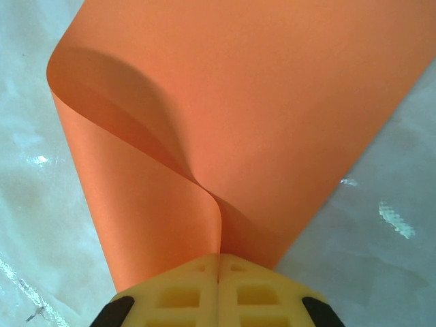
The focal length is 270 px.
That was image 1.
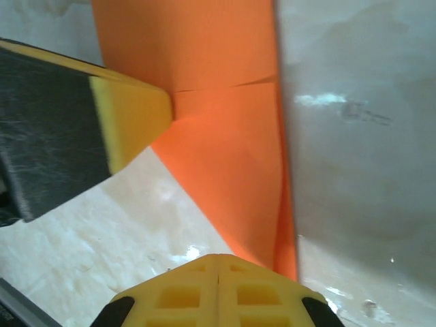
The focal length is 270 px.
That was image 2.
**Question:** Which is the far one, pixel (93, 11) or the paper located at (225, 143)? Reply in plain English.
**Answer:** Pixel (93, 11) is deeper.

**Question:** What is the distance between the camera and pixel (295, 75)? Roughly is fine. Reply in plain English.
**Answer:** Roughly 9 cm.

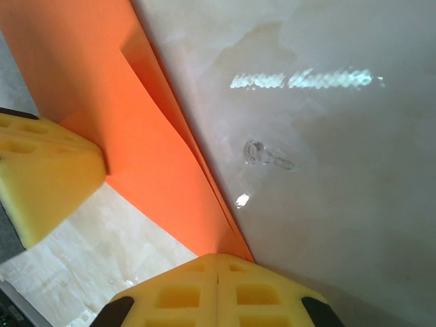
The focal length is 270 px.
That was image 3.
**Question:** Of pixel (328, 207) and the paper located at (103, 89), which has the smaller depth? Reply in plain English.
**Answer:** Going with pixel (328, 207).

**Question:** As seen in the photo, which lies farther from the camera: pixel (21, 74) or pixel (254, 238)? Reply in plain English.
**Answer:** That's pixel (21, 74).

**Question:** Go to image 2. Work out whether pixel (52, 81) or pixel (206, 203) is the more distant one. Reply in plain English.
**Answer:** It would be pixel (206, 203).

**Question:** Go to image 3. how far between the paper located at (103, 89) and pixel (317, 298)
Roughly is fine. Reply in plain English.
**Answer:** Around 10 cm, point to point.

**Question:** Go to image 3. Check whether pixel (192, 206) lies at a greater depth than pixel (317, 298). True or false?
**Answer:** True.

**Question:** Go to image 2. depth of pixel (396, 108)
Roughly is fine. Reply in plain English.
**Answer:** It's roughly 8 cm from the lens.

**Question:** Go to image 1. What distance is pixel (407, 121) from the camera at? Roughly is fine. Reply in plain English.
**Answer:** It's 7 cm away.

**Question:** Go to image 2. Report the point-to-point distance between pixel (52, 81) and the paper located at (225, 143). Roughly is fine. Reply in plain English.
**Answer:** The distance is about 6 cm.

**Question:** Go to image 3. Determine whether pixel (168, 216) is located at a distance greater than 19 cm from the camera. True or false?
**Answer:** False.

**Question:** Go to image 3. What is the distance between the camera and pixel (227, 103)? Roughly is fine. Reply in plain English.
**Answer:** Maybe 7 cm.

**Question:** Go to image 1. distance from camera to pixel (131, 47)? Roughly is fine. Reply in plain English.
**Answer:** Roughly 9 cm from the viewpoint.

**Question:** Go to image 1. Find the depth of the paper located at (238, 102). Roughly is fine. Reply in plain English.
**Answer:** About 8 cm from the camera.

